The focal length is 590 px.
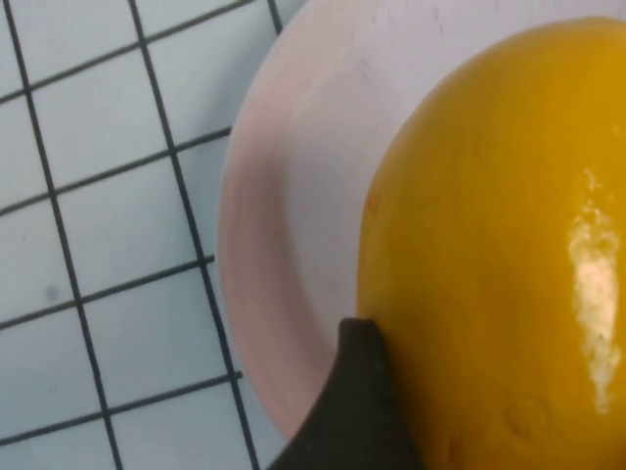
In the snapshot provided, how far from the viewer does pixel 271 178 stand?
20.9 cm

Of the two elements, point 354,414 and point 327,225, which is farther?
point 327,225

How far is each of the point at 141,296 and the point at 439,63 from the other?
141 millimetres

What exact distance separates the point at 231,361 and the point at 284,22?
0.13m

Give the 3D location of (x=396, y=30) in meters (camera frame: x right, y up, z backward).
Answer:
(0.031, 0.074, -0.208)

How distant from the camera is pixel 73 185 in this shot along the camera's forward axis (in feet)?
0.79

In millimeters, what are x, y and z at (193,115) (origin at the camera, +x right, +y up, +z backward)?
(-45, 50, -232)

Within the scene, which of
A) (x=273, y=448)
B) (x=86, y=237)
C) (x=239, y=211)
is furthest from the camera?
(x=86, y=237)

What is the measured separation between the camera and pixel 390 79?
211 millimetres

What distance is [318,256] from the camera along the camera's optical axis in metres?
0.21

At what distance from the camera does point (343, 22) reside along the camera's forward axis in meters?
0.21

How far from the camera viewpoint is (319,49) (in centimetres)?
20.7

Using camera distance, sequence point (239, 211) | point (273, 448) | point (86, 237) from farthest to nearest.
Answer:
point (86, 237)
point (239, 211)
point (273, 448)

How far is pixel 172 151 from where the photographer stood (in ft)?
0.76

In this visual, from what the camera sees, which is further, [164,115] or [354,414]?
[164,115]

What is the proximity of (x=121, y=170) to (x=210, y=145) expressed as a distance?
0.04m

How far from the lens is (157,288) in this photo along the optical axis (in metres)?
0.23

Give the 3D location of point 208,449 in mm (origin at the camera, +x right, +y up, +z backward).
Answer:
(-38, -77, -222)

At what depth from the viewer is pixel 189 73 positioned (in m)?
0.23

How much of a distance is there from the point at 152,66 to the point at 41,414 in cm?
14.6

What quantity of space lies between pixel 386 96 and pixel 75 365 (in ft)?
0.52

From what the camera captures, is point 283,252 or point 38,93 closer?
point 283,252
